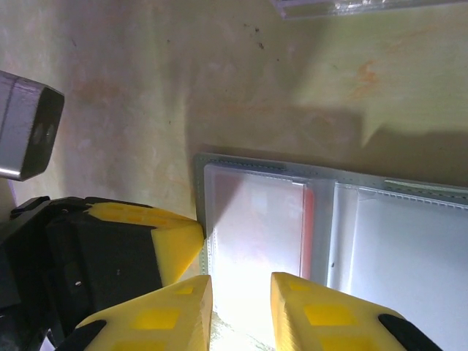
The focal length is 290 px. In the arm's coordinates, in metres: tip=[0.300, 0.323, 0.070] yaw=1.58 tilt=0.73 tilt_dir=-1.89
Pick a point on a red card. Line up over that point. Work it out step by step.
Red card: pixel (309, 219)
Spot straight below the gripper: (304, 241)
Gap right in the image ≈ 0.001 m
Gap up in the image ≈ 0.010 m
Image right, in the arm's axes = (cos(yaw), sin(yaw)) = (cos(1.58), sin(1.58)) = (-0.009, 1.000)
Image up, in the arm's axes = (-sin(yaw), cos(yaw)) = (-1.000, -0.009)
Move = gap right * image right + gap up * image up = 0.001 * (-0.009, 1.000) + 0.010 * (-1.000, -0.009) = (-0.010, 0.001) m
Goal = tip + move = (0.300, 0.323) + (-0.010, 0.001) = (0.290, 0.324) m
Distance to move = sqrt((-0.010)^2 + 0.001^2) = 0.010 m
Already lined up (within 0.02 m)? 0.010 < 0.02, so yes
